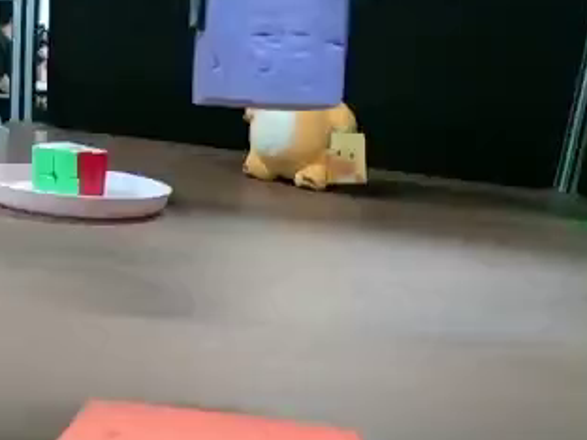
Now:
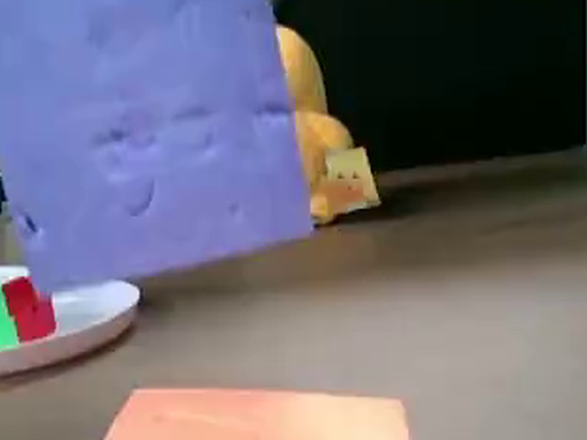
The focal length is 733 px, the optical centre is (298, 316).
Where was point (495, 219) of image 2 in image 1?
[454, 215]
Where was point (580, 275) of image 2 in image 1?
[500, 255]
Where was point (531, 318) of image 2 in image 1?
[453, 267]
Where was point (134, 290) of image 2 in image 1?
[167, 187]
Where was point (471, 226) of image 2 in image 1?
[433, 215]
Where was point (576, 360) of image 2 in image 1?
[472, 289]
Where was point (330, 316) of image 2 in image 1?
[310, 237]
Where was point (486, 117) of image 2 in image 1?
[474, 144]
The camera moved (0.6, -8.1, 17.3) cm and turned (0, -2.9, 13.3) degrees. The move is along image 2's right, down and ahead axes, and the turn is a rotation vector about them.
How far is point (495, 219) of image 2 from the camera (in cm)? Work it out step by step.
Same point in image 1: (454, 215)
Lens distortion: small
Without the rotation = (454, 215) rotated by (0, 2.9, -13.3) degrees = (465, 176)
Disparity in y = 176 − 219 = -43 px
Pixels from centre = 176 − 316 = -140 px
Depth = (focal length × move down − pixels from centre × move ahead) / disparity = (733 × (-8.1) − (-140) × 17.3) / (-43) = (-5937.3 − (-2422)) / (-43) = -3515.3 / (-43) = 81.8 cm
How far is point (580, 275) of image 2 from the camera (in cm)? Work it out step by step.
Same point in image 1: (500, 255)
Lens distortion: small
Without the rotation = (500, 255) rotated by (0, 2.9, -13.3) degrees = (520, 204)
Disparity in y = 204 − 275 = -71 px
Pixels from centre = 204 − 316 = -112 px
Depth = (focal length × move down − pixels from centre × move ahead) / disparity = (733 × (-8.1) − (-112) × 17.3) / (-71) = (-5937.3 − (-1937.6)) / (-71) = -3999.7 / (-71) = 56.3 cm
